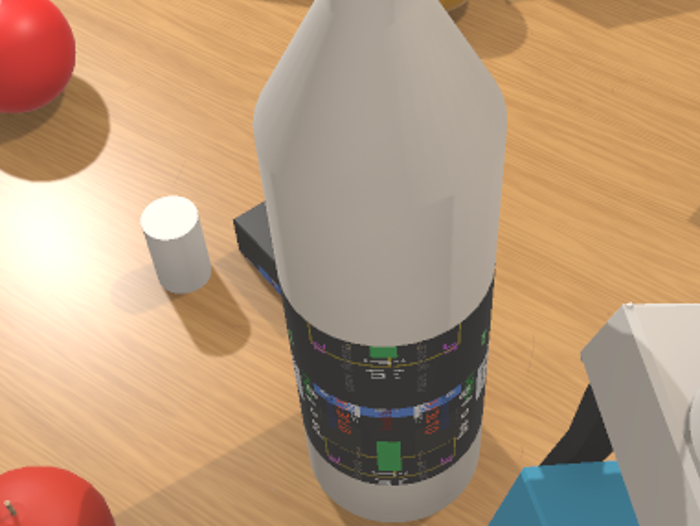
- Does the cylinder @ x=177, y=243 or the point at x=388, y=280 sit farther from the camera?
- The cylinder @ x=177, y=243.
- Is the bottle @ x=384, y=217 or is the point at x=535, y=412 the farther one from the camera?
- The point at x=535, y=412.
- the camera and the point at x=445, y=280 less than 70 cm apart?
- Yep.
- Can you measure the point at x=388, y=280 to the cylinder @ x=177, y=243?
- ~24.0 cm.
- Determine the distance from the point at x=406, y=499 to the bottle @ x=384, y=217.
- ~20.5 cm.
